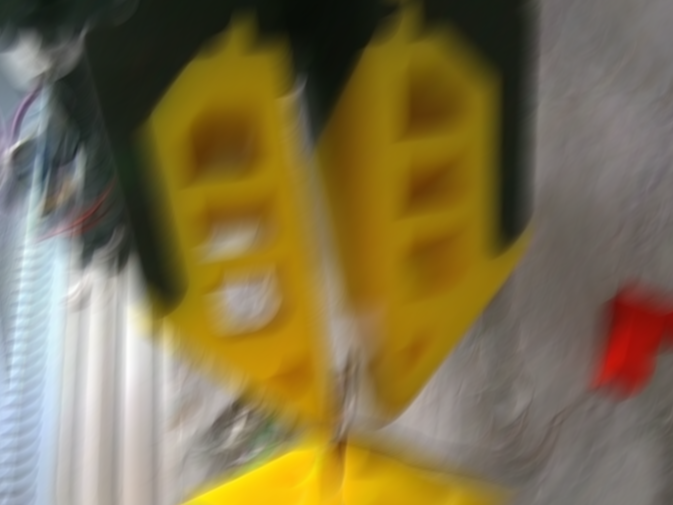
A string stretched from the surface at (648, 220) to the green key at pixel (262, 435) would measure forty-six centimetres.
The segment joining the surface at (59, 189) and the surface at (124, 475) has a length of twenty-six centimetres.
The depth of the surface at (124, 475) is forty centimetres.
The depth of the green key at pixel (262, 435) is forty-three centimetres.
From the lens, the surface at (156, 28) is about seven centimetres away.
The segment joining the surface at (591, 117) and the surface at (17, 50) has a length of fifty-eight centimetres.
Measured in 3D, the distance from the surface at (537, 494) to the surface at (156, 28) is forty-seven centimetres.
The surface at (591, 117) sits sixty-three centimetres from the camera.
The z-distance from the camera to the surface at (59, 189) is forty-nine centimetres.
